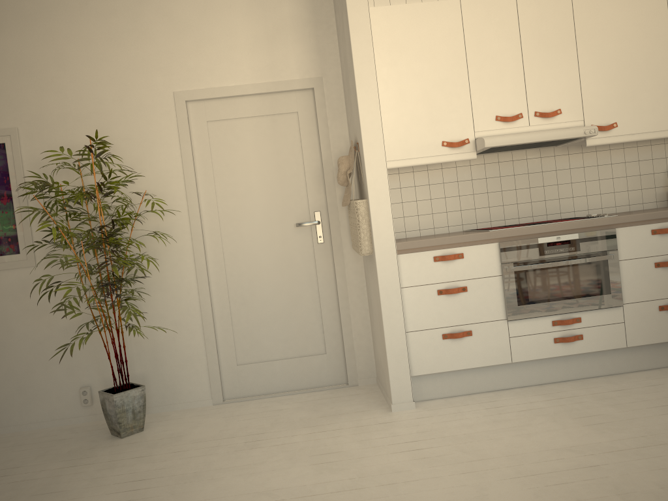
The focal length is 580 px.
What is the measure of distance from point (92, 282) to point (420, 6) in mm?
2646

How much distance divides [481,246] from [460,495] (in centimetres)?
149

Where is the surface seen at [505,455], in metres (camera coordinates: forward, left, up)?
(2.49, -0.74, -0.90)

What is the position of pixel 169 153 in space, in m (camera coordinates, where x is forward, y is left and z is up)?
(3.70, 1.05, 0.59)

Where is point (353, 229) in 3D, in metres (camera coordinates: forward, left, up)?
(3.48, -0.12, 0.10)

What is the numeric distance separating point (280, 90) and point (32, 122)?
157 cm

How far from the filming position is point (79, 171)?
3665mm

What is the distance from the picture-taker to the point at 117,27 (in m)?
3.66

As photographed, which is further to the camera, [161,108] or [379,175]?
[161,108]

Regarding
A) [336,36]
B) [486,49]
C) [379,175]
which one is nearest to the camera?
[379,175]

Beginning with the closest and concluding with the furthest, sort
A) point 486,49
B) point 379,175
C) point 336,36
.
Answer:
point 379,175, point 486,49, point 336,36

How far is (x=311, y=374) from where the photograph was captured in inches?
151

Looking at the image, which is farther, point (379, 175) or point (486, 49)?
point (486, 49)

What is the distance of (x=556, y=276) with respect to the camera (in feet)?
10.8

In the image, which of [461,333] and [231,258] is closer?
[461,333]

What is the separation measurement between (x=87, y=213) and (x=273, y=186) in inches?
44.8

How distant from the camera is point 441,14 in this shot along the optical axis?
11.3 feet

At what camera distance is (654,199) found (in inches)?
154

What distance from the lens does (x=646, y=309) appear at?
3.36m

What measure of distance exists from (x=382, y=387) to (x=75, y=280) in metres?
2.05

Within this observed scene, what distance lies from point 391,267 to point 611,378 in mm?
1457

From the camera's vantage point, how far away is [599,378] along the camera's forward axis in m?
3.38

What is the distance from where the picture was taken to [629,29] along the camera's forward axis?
11.6 feet
